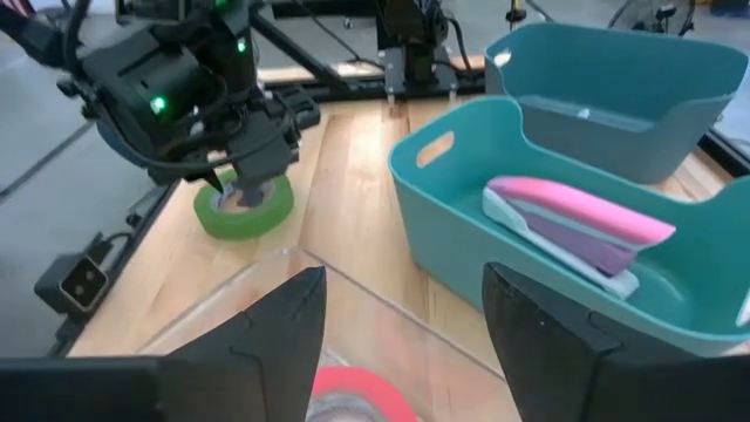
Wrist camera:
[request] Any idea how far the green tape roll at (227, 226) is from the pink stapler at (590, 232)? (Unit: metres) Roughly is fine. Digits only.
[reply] 0.37
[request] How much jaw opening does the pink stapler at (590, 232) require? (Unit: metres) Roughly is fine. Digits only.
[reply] 0.07
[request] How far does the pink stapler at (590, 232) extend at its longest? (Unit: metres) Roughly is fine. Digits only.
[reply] 0.15
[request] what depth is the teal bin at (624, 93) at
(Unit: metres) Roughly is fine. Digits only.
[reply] 0.55
